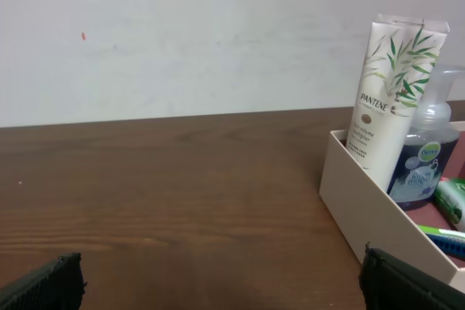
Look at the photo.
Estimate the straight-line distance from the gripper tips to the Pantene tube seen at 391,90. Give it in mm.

about 233 mm

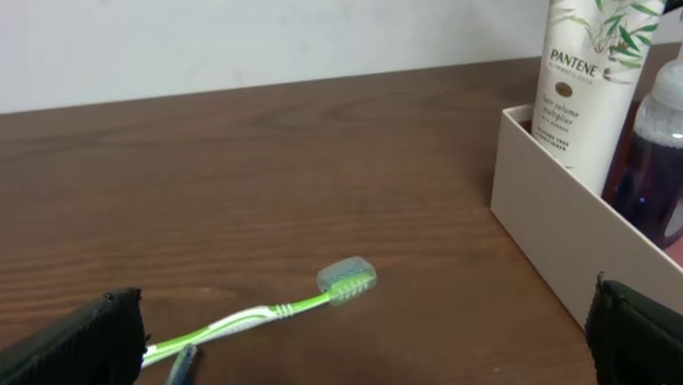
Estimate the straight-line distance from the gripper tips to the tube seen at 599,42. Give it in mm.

about 228 mm

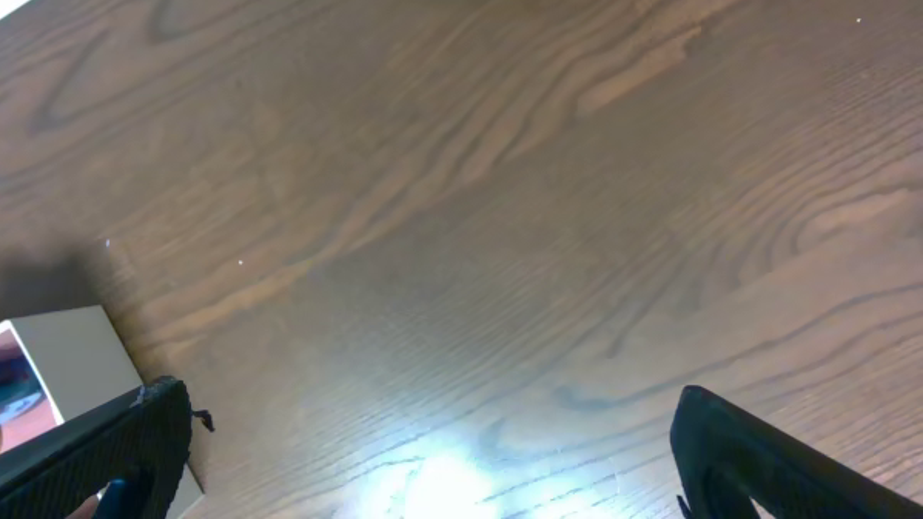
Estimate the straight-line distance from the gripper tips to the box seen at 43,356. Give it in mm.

about 382 mm

